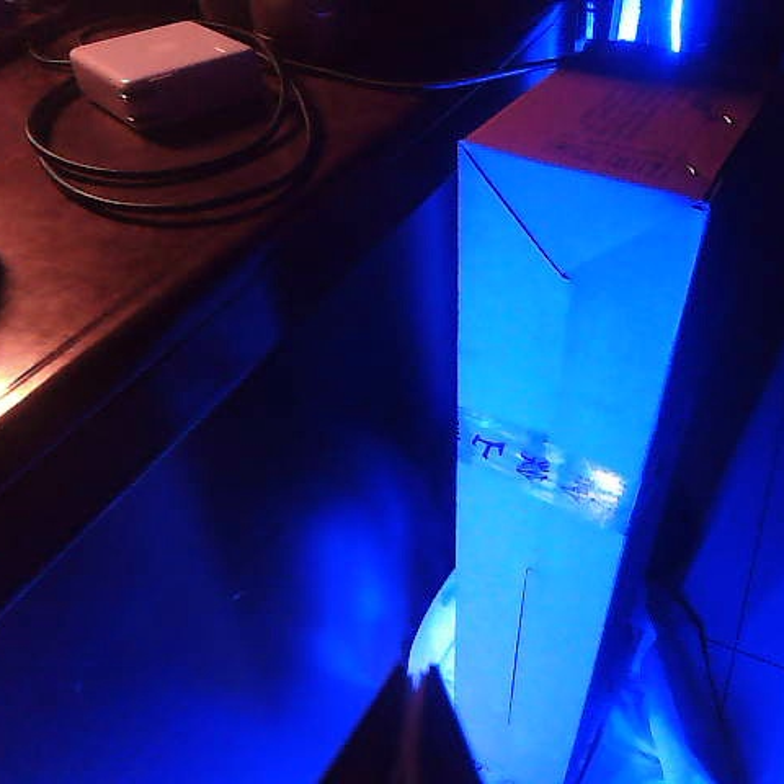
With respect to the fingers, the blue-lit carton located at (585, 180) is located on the right.
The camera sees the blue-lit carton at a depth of 31 centimetres.
